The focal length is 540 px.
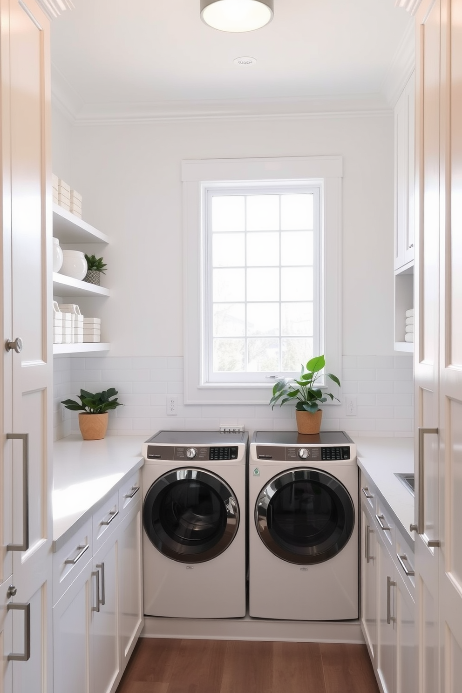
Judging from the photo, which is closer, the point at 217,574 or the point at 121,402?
the point at 217,574

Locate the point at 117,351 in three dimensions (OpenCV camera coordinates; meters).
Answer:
(-0.70, 0.03, 3.35)

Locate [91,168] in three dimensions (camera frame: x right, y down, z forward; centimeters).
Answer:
(-86, -110, 335)

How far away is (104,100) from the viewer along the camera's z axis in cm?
318

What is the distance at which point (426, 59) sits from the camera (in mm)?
1452

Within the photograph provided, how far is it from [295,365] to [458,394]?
7.38 feet

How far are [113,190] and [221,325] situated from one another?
1061mm

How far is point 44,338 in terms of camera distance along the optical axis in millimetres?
1486

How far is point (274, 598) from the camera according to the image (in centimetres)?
278

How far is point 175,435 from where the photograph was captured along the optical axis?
3072 mm

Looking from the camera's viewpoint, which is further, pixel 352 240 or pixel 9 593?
pixel 352 240

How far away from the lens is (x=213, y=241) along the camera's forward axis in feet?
11.3

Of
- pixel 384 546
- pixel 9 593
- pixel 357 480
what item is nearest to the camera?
pixel 9 593

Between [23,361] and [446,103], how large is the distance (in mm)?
1180

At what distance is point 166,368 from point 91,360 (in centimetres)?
48

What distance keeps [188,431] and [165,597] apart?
89 centimetres

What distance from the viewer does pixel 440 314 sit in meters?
1.30

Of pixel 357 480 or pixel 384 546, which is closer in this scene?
pixel 384 546

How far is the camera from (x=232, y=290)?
344 centimetres

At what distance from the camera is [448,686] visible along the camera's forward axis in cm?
124

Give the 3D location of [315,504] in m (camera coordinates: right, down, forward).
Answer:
(0.43, 0.81, 2.76)

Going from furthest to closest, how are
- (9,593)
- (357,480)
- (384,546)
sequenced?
(357,480) > (384,546) > (9,593)

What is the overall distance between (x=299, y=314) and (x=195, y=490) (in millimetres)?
1287
